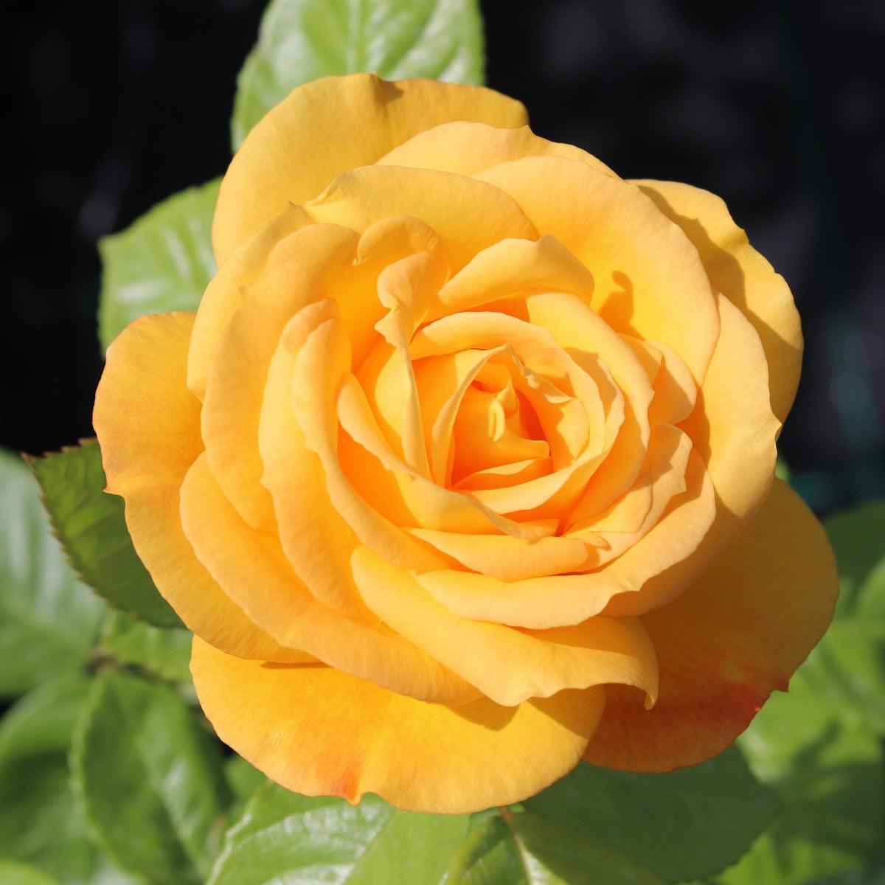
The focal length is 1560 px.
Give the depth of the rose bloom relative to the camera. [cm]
It's 20.3 centimetres away.
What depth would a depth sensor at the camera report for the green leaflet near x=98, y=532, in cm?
Approximately 22.4 centimetres.
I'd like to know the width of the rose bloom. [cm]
That'd be about 9.5 centimetres.
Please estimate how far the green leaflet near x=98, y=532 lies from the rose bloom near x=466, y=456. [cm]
About 5.8 centimetres apart.
